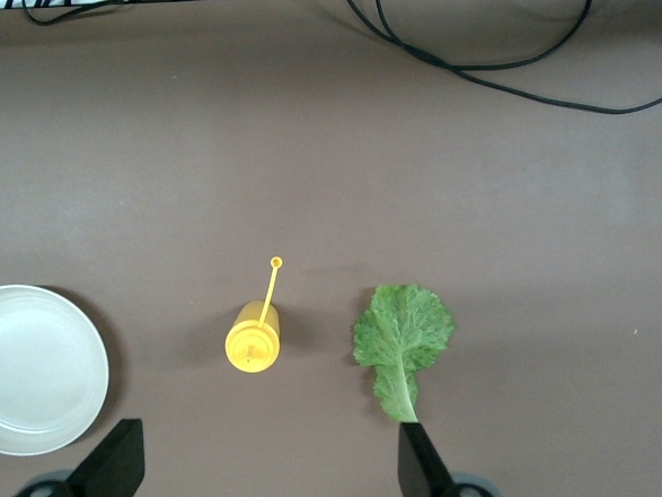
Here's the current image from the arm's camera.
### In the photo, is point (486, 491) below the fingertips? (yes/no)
yes

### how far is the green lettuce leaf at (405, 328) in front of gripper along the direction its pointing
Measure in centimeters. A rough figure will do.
35 cm

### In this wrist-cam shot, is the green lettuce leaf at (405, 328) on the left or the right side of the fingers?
right

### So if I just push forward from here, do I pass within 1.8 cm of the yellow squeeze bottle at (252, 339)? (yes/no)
no

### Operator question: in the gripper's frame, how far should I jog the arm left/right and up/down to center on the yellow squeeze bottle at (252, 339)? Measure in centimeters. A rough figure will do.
left by 3 cm / down by 2 cm

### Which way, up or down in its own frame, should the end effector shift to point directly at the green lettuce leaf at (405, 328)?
down

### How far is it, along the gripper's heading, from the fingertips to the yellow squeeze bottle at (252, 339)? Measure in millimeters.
209 mm

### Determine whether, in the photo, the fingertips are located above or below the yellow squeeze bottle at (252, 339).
below

